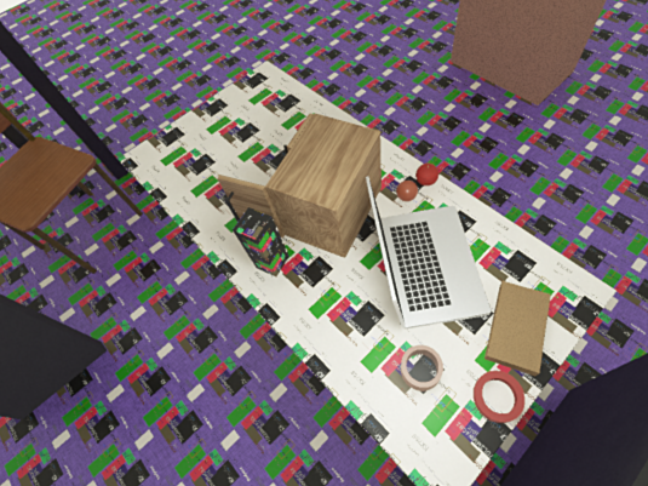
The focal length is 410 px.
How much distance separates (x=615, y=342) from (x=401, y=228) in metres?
1.20

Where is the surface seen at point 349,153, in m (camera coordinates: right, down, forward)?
(0.066, -0.233, 1.052)

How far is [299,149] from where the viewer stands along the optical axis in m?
1.08

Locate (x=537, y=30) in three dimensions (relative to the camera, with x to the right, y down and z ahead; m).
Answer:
(1.116, -1.113, 2.057)

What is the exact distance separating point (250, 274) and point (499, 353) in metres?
0.69

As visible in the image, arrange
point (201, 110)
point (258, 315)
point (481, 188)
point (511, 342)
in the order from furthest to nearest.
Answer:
point (481, 188) > point (258, 315) > point (201, 110) > point (511, 342)

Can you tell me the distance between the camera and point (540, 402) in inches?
63.17

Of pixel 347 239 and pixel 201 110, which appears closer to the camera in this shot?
pixel 347 239

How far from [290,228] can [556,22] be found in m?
1.82

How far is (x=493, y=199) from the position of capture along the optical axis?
208.6cm

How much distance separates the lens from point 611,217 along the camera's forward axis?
6.388 ft

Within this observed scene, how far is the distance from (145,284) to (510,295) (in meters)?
1.75

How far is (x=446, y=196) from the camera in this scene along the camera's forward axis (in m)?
1.24

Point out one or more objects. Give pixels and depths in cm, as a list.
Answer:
- box [519, 329]: 98.4 cm
- laptop [429, 267]: 111.8 cm

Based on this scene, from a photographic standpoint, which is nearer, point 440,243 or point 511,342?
point 511,342

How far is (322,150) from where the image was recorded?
106.7 cm

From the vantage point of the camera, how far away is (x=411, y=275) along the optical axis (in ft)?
3.65

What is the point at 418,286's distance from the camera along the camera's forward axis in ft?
3.59
